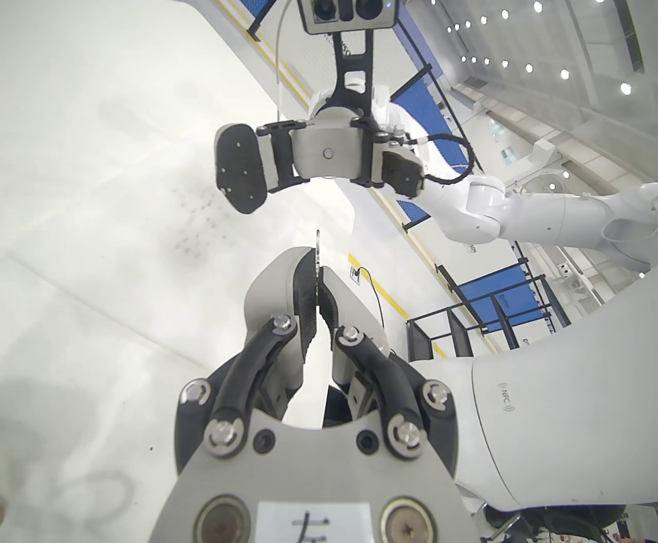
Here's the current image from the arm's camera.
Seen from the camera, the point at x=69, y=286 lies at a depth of seventeen centimetres.
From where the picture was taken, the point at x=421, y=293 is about three hundred twenty-eight centimetres away.
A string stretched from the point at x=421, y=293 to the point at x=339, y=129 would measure three hundred forty-one centimetres.
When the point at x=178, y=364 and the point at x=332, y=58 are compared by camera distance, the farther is the point at x=332, y=58.
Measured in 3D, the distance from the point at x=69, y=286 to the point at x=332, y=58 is three hundred ten centimetres.
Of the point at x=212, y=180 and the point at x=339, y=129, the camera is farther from the point at x=212, y=180.
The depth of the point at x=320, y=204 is fifty-four centimetres.
